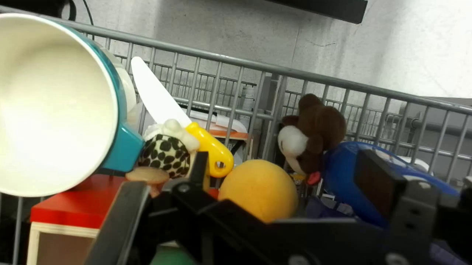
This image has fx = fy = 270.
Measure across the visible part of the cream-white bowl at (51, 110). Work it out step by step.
Physical size ≈ 11.1 cm
Edges: (72, 28), (72, 187)
Apparent size = 187 - 28 = 159 px
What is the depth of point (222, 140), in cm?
63.9
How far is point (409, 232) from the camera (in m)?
0.081
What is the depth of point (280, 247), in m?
0.073
